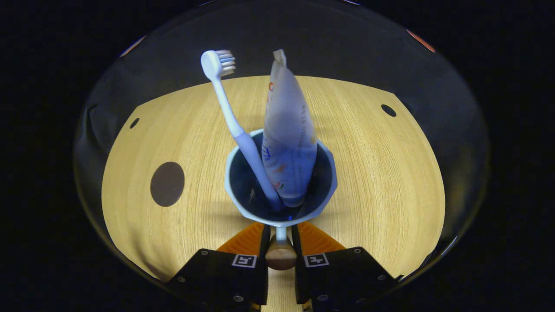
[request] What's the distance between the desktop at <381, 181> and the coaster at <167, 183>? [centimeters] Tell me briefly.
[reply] The distance from the desktop at <381, 181> to the coaster at <167, 183> is 35.4cm.
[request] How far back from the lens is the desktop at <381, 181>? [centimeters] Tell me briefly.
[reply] The distance between the lens and the desktop at <381, 181> is 17.6cm.
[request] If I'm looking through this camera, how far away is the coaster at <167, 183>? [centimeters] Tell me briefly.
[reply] Looking through the camera, the coaster at <167, 183> is about 17.7cm away.
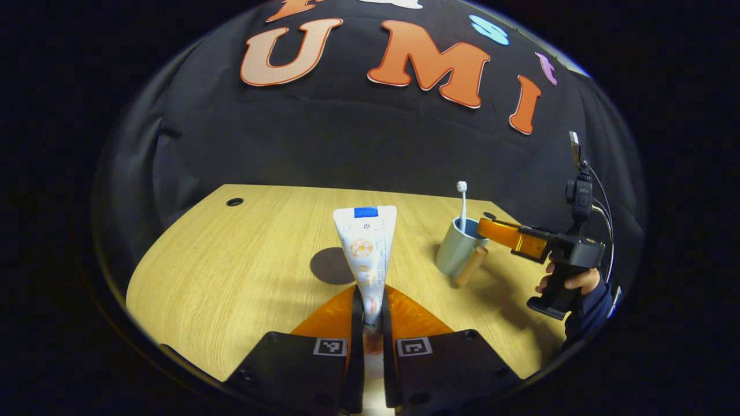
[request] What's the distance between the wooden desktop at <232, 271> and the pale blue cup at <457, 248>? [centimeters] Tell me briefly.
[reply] The distance from the wooden desktop at <232, 271> to the pale blue cup at <457, 248> is 42.7cm.
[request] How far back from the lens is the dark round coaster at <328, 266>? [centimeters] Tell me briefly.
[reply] The distance between the lens and the dark round coaster at <328, 266> is 32.7cm.
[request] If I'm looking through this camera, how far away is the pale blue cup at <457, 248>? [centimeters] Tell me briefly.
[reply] Looking through the camera, the pale blue cup at <457, 248> is about 31.4cm away.
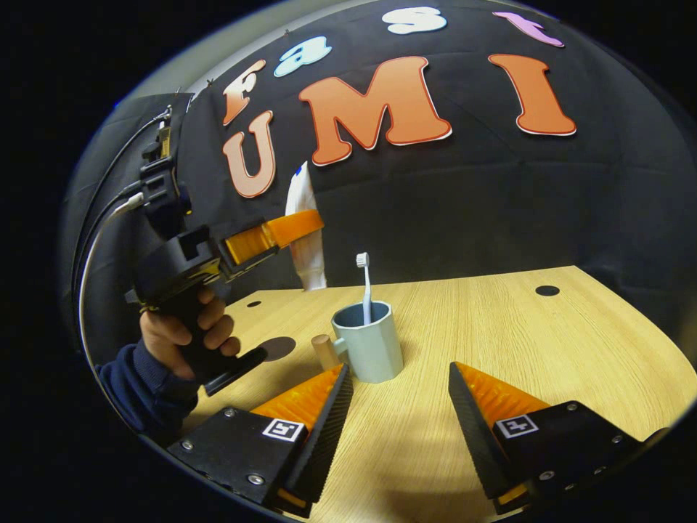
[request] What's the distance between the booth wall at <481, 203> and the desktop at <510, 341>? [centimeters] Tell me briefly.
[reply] The distance from the booth wall at <481, 203> to the desktop at <510, 341> is 33.9cm.
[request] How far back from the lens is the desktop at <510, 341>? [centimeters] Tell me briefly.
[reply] The distance between the lens and the desktop at <510, 341> is 24.2cm.
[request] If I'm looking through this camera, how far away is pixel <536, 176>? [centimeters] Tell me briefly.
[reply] Looking through the camera, pixel <536, 176> is about 34.1cm away.
